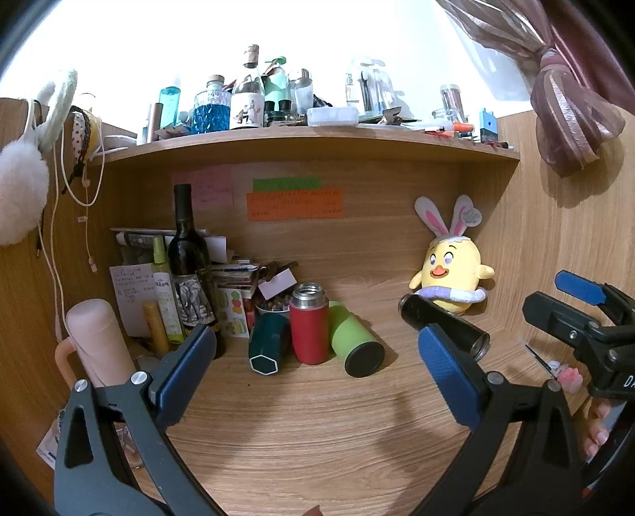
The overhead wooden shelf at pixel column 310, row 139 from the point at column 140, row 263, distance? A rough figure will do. approx. 37 cm
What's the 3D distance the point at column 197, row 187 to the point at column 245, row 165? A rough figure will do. approx. 12 cm
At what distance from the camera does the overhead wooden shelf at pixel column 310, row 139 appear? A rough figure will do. approx. 30 cm
